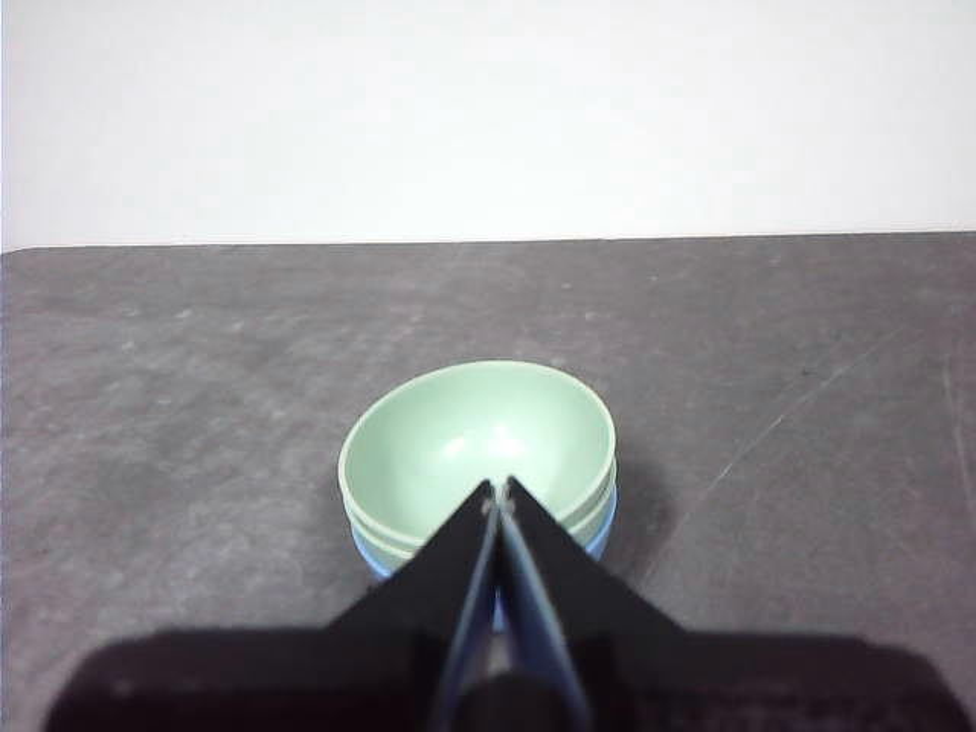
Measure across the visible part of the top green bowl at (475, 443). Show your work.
Actual size ≈ 13.2 cm
Edge pixels: (339, 470), (613, 429)
Apparent size = √((613 - 339)² + (470 - 429)²) = 277 px
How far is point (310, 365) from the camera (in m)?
0.597
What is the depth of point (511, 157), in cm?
74.6
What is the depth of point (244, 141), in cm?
80.0
